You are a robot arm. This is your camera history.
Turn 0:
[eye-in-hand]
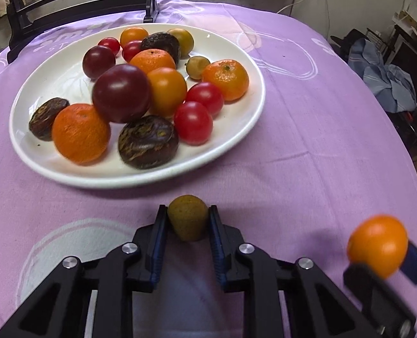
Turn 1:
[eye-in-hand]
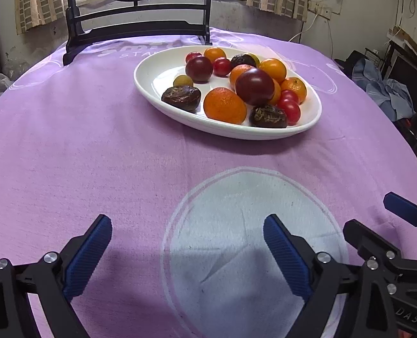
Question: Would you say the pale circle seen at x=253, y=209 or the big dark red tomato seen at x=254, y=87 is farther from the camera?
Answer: big dark red tomato

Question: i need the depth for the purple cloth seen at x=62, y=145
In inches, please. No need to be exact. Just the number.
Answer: 7

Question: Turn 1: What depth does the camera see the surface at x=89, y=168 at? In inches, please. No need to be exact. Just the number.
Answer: 6

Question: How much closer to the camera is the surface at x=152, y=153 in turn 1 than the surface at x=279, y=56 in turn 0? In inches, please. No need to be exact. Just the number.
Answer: 3

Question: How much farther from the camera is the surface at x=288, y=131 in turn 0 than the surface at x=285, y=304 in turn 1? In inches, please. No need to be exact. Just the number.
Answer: 3

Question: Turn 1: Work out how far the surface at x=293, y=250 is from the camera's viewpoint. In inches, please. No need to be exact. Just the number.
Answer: 3

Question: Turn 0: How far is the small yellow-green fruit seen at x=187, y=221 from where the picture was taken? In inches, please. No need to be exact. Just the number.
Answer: 4

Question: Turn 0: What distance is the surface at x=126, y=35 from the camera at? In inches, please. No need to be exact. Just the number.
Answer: 7

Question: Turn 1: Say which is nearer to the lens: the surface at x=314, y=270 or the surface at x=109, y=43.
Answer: surface at x=314, y=270

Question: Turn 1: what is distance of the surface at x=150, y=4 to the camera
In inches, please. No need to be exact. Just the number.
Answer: 13

